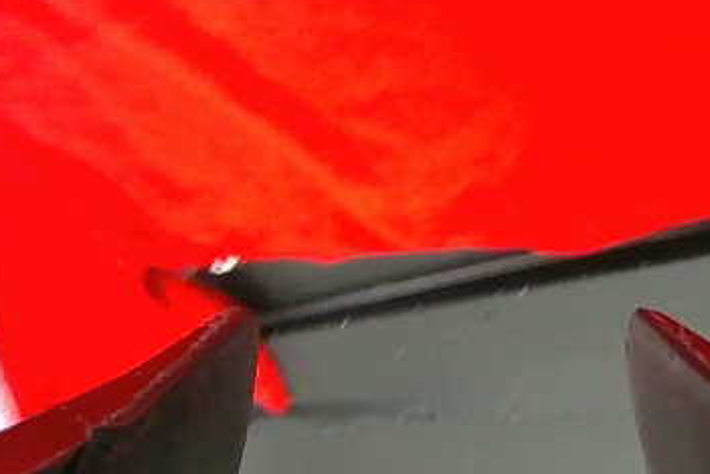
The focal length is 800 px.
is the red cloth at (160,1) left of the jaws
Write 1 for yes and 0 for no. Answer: 1
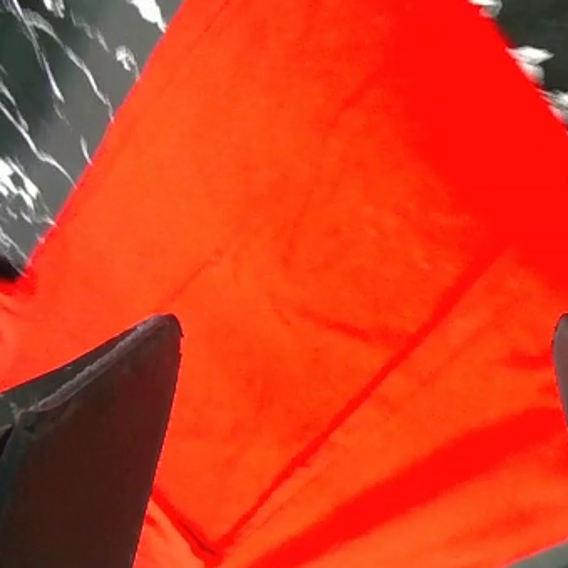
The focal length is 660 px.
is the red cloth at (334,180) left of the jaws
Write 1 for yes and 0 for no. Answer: 1
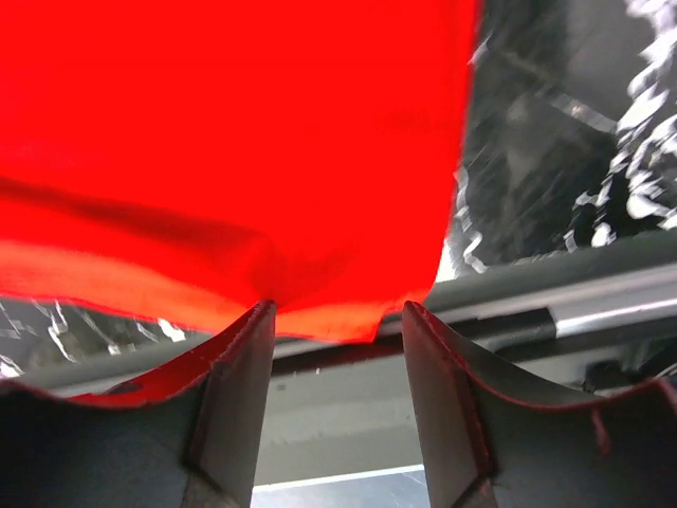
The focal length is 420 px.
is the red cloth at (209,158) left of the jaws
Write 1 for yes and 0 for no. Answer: 1
